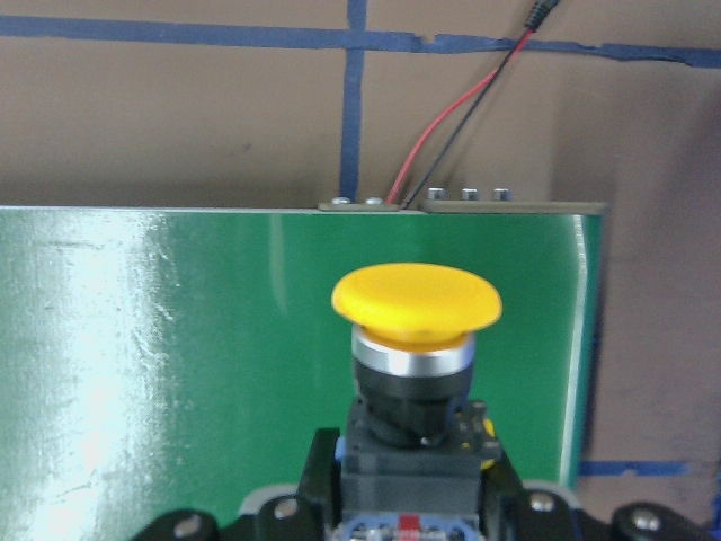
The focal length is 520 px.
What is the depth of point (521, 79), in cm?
29.4
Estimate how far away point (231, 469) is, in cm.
23.4
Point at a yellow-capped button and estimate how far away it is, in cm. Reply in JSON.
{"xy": [411, 304], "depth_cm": 13.3}
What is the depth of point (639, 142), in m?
0.301
